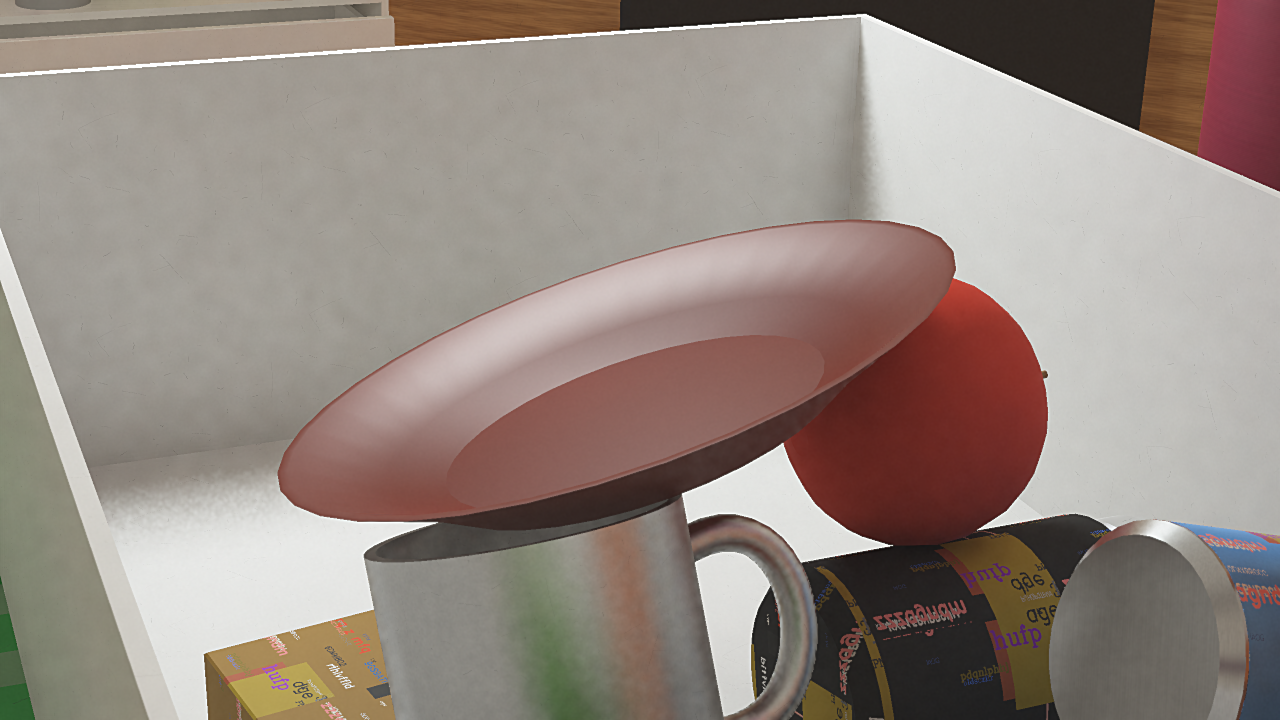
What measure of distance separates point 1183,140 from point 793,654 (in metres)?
2.527

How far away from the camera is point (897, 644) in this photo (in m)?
0.560

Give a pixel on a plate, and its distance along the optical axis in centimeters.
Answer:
(620, 380), 57.9 centimeters

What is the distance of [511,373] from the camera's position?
600 millimetres

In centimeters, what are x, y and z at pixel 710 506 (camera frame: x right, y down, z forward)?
(2.9, 5.9, 80.0)

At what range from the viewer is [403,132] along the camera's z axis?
2.692 feet

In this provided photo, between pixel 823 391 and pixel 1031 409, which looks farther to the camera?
pixel 1031 409

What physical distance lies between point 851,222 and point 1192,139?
244.3 cm

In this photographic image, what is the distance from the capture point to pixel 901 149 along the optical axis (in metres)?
0.867

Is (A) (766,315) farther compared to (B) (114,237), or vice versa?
(B) (114,237)

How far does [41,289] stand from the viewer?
785 millimetres

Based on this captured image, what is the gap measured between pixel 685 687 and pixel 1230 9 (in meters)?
0.362

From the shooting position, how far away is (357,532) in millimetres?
771

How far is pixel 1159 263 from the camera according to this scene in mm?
707

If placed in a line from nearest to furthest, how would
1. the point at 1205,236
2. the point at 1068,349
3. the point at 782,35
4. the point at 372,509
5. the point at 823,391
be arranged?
1. the point at 823,391
2. the point at 372,509
3. the point at 1205,236
4. the point at 1068,349
5. the point at 782,35

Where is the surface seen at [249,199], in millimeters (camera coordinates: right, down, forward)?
(-159, -65, 805)

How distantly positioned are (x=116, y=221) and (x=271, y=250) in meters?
0.064

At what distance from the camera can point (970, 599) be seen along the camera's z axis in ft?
1.885
